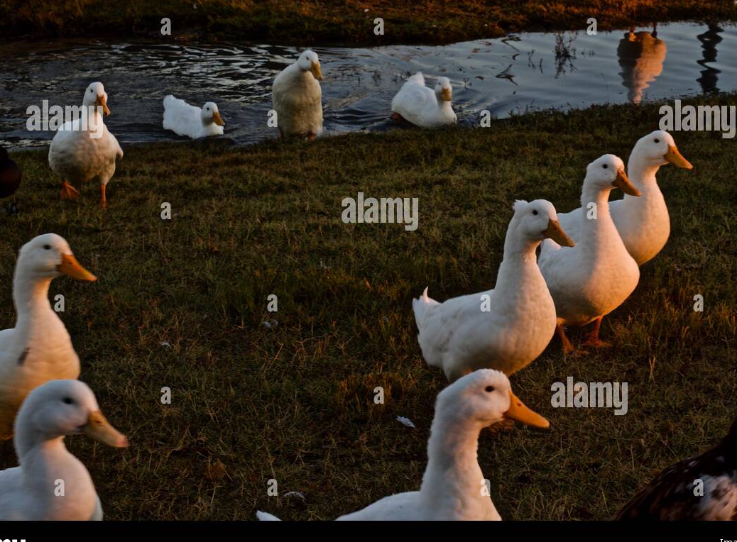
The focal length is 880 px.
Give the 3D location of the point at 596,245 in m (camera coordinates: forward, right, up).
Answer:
(5.82, 1.51, 0.17)

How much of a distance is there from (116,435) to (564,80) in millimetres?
11959

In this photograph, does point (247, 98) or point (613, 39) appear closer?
point (247, 98)

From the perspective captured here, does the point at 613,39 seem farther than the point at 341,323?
Yes

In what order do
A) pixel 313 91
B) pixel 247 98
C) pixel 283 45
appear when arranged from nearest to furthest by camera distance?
pixel 313 91
pixel 247 98
pixel 283 45

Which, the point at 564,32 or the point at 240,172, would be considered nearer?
the point at 240,172

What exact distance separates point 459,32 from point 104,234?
1052cm

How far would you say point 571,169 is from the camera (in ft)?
31.8

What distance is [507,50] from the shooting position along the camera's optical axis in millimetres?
16166

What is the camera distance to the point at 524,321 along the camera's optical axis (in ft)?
16.7

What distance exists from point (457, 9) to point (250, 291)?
12.8 m

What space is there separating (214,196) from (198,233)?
47.6 inches

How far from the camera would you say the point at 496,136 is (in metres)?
11.2

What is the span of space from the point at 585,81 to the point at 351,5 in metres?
5.92

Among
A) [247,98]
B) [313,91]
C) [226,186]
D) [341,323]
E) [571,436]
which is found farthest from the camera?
[247,98]

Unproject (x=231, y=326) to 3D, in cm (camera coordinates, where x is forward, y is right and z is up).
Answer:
(655, -101, -41)

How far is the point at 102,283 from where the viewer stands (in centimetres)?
726

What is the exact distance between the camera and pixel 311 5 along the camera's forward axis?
705 inches

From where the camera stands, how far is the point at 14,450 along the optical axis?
532cm

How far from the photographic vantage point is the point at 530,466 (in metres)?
5.05

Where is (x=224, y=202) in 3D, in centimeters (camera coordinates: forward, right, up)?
(914, -149, 71)

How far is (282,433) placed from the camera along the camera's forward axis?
210 inches

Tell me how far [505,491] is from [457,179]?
17.3 feet
